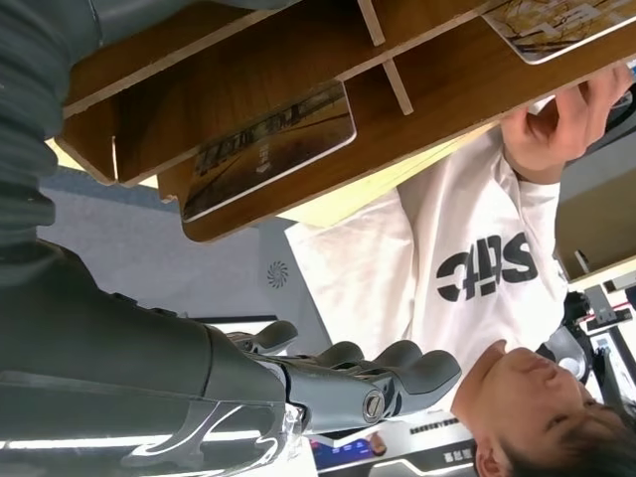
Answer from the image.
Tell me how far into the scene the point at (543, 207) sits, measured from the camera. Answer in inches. 23.7 in
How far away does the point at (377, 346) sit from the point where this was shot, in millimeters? 523 mm
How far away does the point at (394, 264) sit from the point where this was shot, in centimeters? 52.2 cm
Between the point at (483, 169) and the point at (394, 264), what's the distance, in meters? 0.184 m
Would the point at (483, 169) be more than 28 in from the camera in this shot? no
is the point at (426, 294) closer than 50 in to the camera yes
